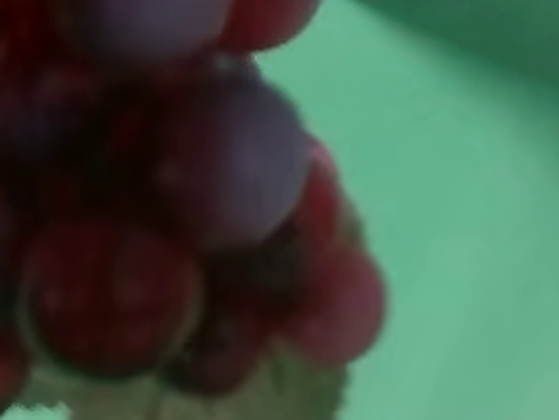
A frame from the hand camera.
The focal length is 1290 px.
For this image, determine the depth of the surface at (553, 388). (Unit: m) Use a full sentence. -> From the viewpoint of this photo, the surface at (553, 388) is 0.312 m away.
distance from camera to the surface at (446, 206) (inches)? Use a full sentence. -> In this image, the depth of the surface at (446, 206) is roughly 13.2 in.
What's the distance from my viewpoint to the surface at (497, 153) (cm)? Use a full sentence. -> The range from the camera to the surface at (497, 153) is 34.4 cm.
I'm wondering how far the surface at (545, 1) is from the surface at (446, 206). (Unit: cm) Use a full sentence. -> The surface at (446, 206) and the surface at (545, 1) are 7.6 cm apart.
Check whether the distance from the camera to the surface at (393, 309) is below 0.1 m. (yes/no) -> no
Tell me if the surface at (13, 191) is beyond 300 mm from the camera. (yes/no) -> no
